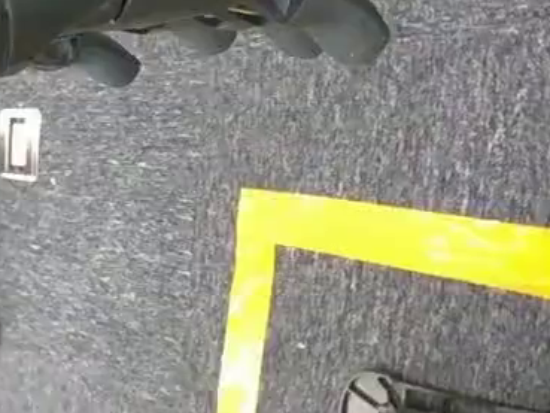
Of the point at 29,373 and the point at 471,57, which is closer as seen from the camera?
the point at 471,57

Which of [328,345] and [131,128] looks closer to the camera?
[328,345]

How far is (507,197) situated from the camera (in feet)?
1.91

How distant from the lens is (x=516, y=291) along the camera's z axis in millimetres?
576

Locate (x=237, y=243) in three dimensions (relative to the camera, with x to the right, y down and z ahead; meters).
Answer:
(-0.046, 0.045, 0.762)

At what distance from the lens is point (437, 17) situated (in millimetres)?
619

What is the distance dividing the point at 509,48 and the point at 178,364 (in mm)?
529

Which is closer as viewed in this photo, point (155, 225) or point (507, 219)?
point (507, 219)

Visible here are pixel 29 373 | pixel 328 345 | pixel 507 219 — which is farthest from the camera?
pixel 29 373

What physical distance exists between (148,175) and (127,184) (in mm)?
44

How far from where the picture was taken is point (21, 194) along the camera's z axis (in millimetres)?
1043

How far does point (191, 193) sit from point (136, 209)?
10.9 cm

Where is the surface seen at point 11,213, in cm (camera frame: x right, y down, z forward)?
(-45.0, 1.2, 106.5)

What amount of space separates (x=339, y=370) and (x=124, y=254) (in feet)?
1.18

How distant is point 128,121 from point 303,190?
0.992 ft

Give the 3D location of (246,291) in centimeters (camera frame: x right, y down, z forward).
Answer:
(-3.5, 10.0, 75.5)

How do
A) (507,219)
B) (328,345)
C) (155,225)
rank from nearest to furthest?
(507,219), (328,345), (155,225)

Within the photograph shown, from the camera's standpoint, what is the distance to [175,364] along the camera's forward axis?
830 millimetres

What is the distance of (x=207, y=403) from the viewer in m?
0.79

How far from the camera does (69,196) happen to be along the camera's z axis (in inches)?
37.91

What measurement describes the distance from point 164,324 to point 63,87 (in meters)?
0.40

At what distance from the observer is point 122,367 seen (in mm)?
890

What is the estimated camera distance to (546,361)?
0.56m
